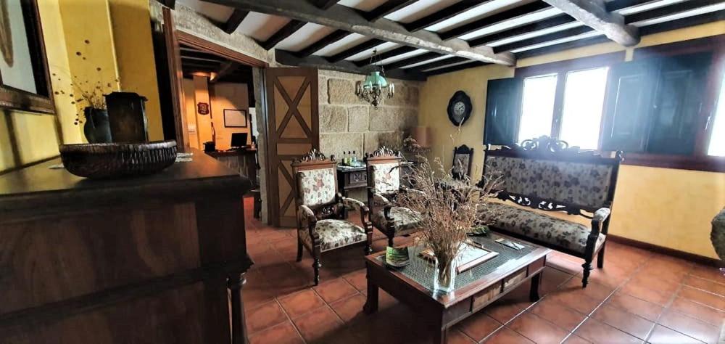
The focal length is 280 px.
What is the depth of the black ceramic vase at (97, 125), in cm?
117.2
